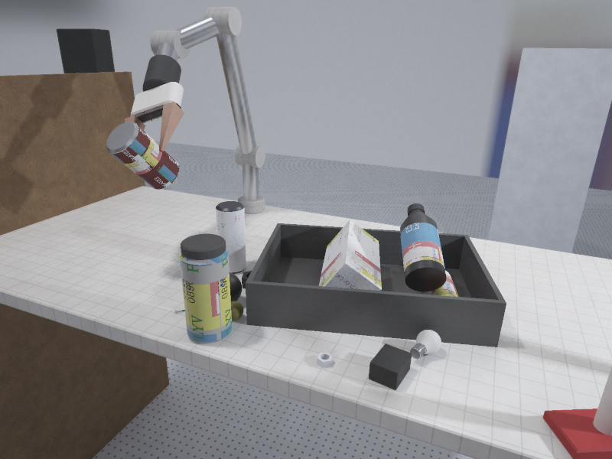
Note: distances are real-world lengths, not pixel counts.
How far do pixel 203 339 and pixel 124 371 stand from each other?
99.7cm

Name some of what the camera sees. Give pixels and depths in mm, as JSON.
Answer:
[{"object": "jar", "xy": [206, 288], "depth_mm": 609}, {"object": "block", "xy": [389, 366], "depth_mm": 564}, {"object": "bottle", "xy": [421, 251], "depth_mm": 690}, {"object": "ball", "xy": [236, 310], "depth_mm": 690}]

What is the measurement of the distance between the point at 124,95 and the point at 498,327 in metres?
1.163

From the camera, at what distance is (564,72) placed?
208.2 centimetres

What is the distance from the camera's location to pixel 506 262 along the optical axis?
0.923m

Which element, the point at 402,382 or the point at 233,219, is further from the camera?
the point at 233,219

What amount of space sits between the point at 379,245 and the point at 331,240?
0.320 feet

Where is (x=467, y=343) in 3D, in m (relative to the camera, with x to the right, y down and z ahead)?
(0.240, 0.171, 0.656)

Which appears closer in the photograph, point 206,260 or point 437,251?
point 206,260

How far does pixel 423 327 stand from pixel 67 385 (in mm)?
1092

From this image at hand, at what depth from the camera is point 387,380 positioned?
0.565m

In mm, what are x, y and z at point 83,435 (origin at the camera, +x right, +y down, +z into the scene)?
(-681, 632, 1347)

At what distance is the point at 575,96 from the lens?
2097mm

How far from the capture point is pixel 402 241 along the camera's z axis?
0.742 meters

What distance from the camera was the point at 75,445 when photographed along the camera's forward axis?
132.3 cm

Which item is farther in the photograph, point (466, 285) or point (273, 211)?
point (273, 211)

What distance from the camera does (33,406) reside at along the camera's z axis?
3.828ft

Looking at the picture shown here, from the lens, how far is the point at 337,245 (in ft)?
2.604
